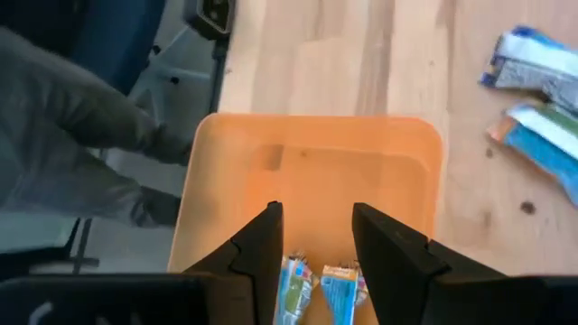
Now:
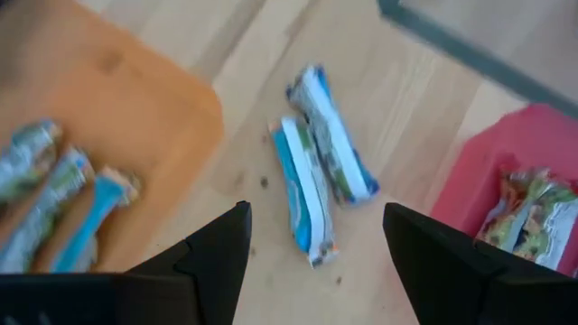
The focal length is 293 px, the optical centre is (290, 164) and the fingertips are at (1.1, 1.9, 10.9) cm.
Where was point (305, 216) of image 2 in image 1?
out of view
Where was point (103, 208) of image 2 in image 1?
[346, 315]
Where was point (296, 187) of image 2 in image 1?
out of view
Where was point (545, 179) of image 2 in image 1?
out of view
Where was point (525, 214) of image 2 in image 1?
out of view
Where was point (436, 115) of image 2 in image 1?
out of view
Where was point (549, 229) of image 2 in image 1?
out of view
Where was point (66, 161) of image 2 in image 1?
[285, 273]
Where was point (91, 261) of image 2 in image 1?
out of view
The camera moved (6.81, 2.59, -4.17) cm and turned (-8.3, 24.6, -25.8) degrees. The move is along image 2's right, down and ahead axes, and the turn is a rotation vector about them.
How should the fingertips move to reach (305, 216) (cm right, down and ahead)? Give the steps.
In image 1: out of view, so can't triangulate
Estimated depth ≈ 24.8 cm
Right of the camera = (x − centre x) × depth ÷ focal length = (305 − 290) × 24.8 ÷ 293 = 1.3 cm
Down from the camera = (y − centre y) × depth ÷ focal length = (216 − 164) × 24.8 ÷ 293 = 4.4 cm
From the fingertips = (right, down, depth) − fingertips = (1.3, 4.4, 24.8) − (1.1, 1.9, 10.9) = (0.2, 2.5, 13.9) cm
Would the fingertips close on that exact spot? no
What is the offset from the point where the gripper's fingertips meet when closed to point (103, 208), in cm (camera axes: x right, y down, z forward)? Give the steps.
In image 1: (346, 315)
Lens distortion: small
With the camera's turn undone = (346, 315) rotated by (8.3, -24.6, 25.8) degrees = (160, 253)
Parallax in x = 160 − 103 = 57 px
Pixels from centre = 160 − 290 = -130 px
Depth = (focal length × move right − pixels from centre × move ahead) ÷ parallax = (293 × 6.81 − (-130) × (-4.17)) ÷ 57 = (1995.33 − 542.1) ÷ 57 = 1453.23 ÷ 57 = 25.5 cm
Right of the camera ≈ -16.4 cm
Down from the camera ≈ 3.8 cm
From the fingertips = (right, down, depth) − fingertips = (-16.4, 3.8, 25.5) − (1.1, 1.9, 10.9) = (-17.5, 1.9, 14.6) cm
Would the fingertips close on that exact spot? no
